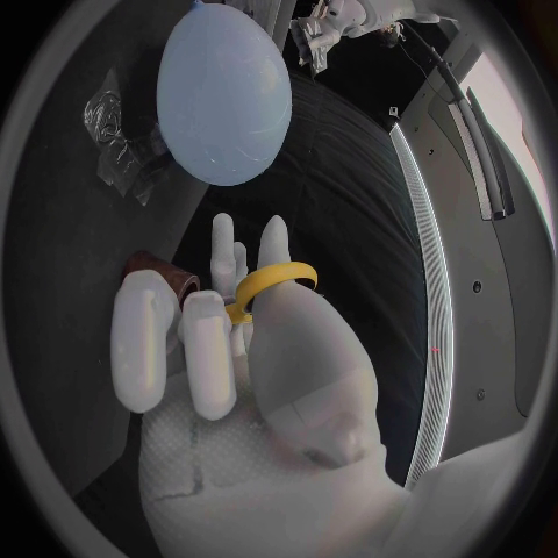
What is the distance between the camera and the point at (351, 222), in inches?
38.0
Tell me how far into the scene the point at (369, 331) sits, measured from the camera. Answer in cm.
81.1
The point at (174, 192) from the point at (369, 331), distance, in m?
1.017
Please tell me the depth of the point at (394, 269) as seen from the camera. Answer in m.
1.010
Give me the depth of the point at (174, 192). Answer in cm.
26.0
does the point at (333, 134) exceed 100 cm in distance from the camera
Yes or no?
yes
